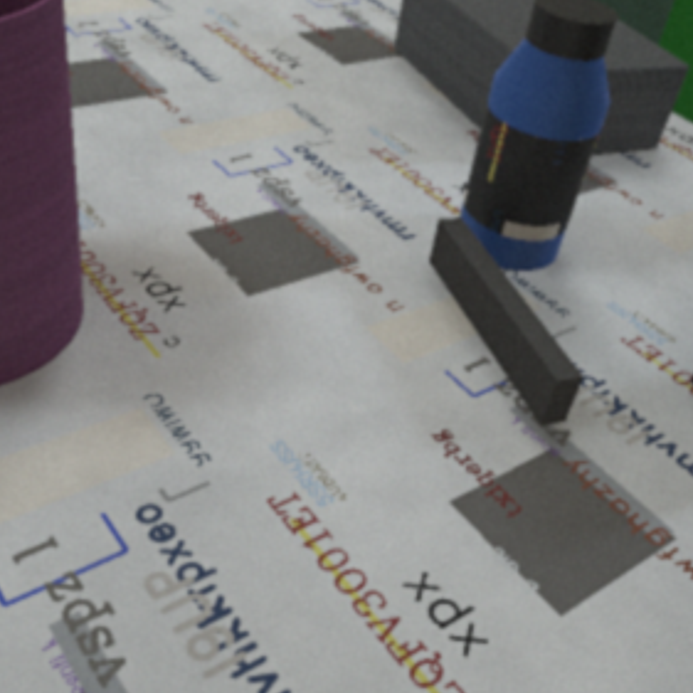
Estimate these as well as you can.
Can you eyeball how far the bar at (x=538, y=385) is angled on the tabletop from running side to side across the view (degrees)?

71

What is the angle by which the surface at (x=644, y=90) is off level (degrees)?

90

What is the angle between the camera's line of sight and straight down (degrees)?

51

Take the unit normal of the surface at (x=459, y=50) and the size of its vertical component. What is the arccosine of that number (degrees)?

90

